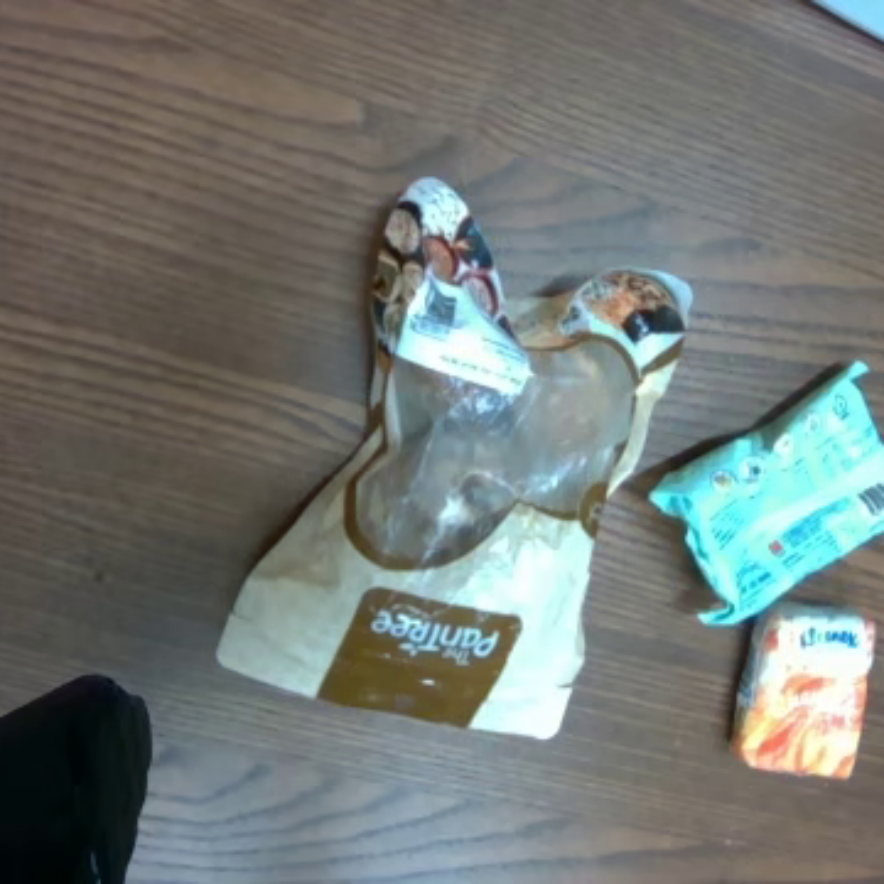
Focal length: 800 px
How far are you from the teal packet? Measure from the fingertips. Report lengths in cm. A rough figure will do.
28cm

